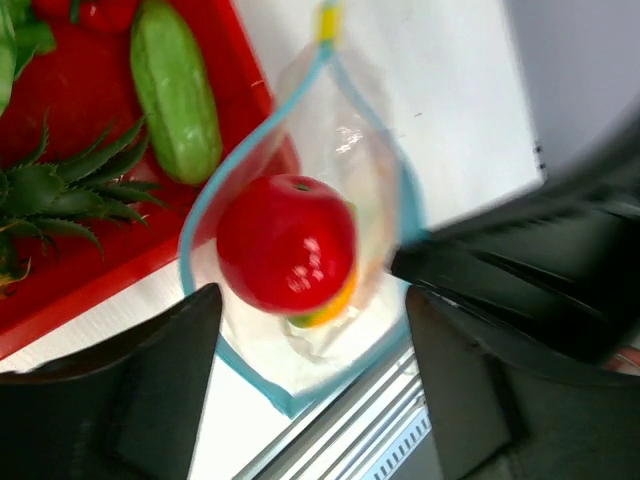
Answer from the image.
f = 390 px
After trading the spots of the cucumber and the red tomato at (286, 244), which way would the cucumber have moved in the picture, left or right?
Right.
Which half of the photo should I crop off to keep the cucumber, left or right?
Right.
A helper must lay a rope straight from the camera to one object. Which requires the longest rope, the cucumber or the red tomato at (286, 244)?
The cucumber.
